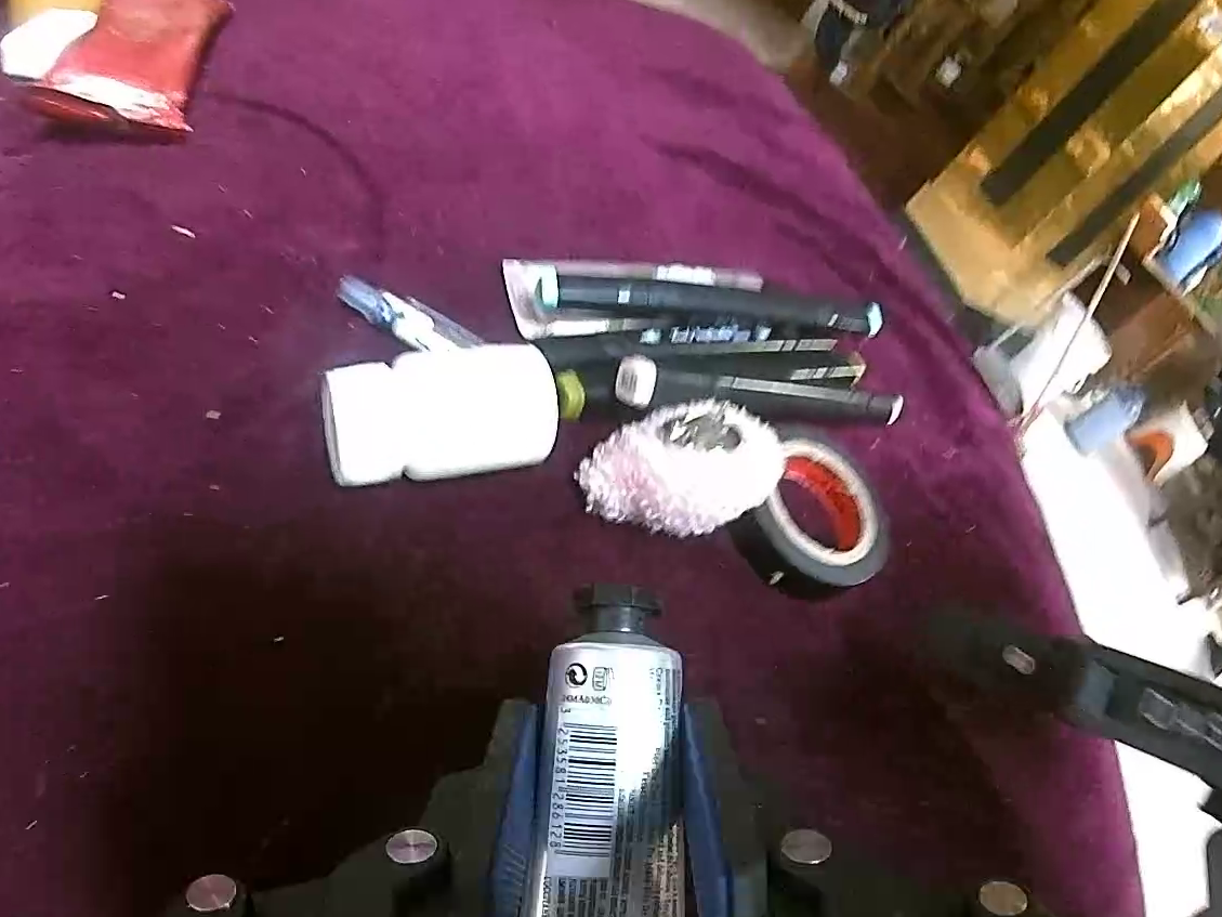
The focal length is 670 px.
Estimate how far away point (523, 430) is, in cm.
17.6
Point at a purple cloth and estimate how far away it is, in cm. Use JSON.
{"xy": [115, 653], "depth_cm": 13.0}
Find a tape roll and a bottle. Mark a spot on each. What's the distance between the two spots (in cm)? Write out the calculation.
Tape roll: at (789, 560), depth: about 20.5 cm
Bottle: at (464, 408), depth: about 16.8 cm
Offset across the image: about 10.3 cm
Depth offset = 20.5 - 16.8 = 3.7 cm
Total distance = sqrt(offset across the image^2 + depth offset^2) = sqrt(10.3^2 + 3.7^2) = 10.9 cm
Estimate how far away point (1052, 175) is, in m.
1.40
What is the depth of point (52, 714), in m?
0.12
